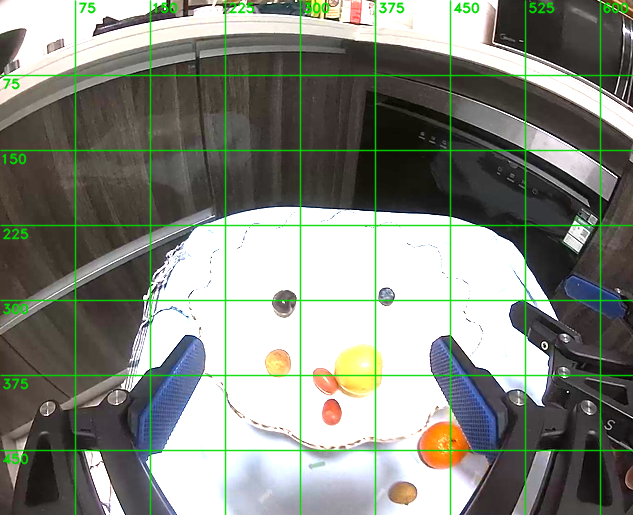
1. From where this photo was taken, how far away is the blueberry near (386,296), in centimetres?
roughly 33 cm
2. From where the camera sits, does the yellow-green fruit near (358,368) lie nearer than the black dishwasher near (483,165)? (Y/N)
Y
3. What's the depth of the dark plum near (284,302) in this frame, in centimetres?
roughly 31 cm
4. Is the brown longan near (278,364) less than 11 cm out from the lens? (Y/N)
N
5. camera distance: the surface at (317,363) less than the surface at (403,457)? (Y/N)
N
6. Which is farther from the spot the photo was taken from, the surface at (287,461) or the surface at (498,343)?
the surface at (498,343)
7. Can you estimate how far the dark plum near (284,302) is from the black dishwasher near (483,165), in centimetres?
roughly 46 cm
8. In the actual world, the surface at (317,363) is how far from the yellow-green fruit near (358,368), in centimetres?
roughly 6 cm
